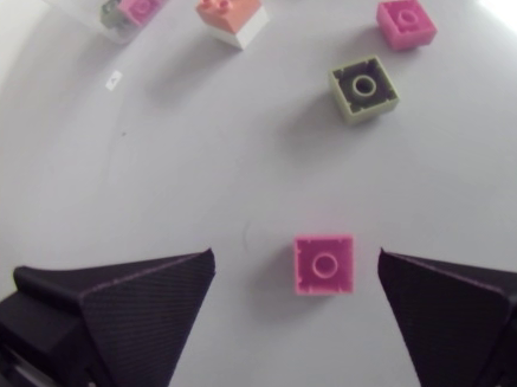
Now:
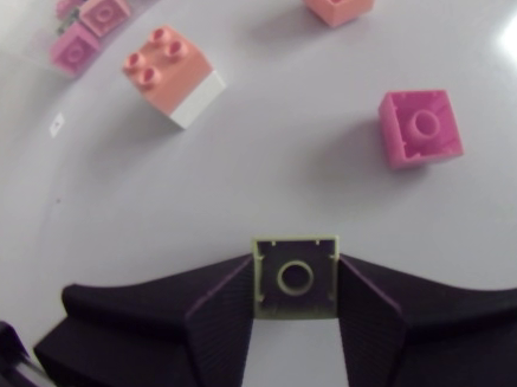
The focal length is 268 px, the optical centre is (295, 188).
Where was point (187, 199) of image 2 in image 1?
[253, 91]
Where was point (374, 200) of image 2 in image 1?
[387, 71]
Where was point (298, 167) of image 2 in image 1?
[331, 57]
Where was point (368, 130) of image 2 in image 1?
[372, 33]
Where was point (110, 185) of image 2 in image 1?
[180, 101]
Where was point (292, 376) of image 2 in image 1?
[359, 217]
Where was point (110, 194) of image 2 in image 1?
[181, 108]
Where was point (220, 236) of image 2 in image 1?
[283, 109]
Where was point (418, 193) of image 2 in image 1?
[416, 65]
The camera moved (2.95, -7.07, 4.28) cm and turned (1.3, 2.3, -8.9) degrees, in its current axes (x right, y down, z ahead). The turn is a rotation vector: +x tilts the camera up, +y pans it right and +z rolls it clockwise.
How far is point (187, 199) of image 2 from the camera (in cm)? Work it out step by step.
Match in image 1: (253, 91)
Lens distortion: too large to triangulate
Depth by eye: about 12.8 cm
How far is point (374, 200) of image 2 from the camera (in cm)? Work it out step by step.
Match in image 1: (387, 71)
Lens distortion: too large to triangulate
Depth by eye: about 12.2 cm
